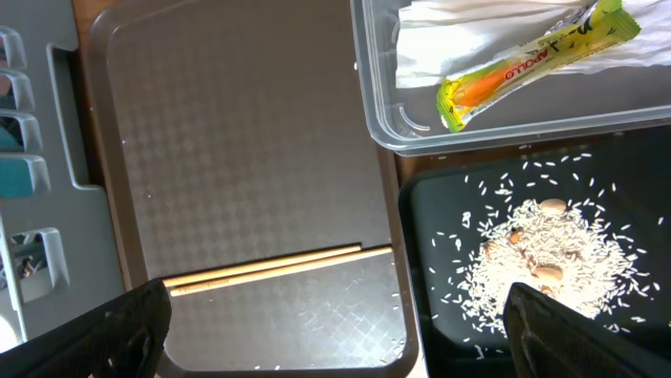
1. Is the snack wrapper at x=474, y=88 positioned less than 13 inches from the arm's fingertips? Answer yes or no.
Yes
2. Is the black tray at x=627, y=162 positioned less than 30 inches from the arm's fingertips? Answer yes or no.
Yes
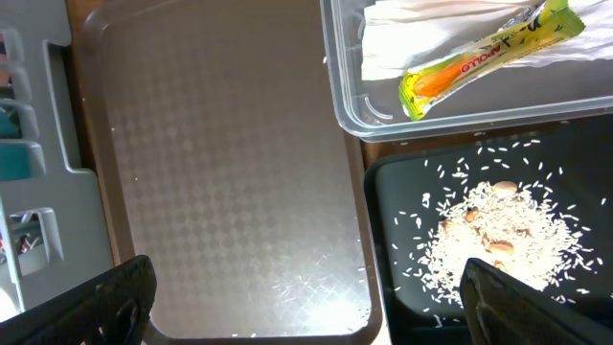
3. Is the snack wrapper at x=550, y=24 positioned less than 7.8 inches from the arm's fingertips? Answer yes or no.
No
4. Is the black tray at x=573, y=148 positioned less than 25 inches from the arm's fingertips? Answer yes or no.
Yes
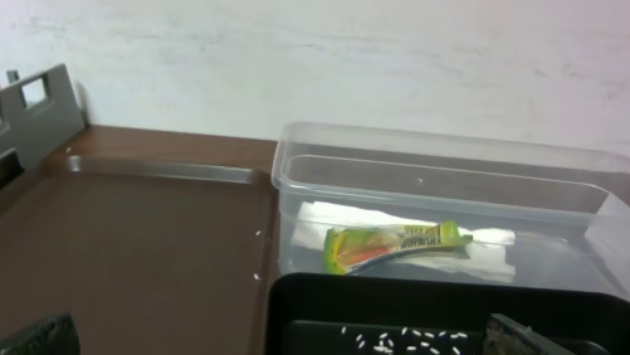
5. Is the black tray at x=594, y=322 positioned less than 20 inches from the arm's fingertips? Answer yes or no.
Yes
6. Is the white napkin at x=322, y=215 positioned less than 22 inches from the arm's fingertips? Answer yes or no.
Yes
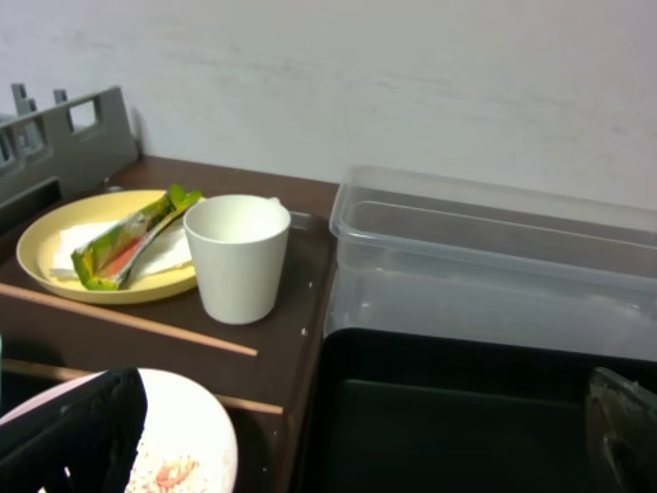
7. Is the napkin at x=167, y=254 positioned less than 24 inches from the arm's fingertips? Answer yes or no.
Yes
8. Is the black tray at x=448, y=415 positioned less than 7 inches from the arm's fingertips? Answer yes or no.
No
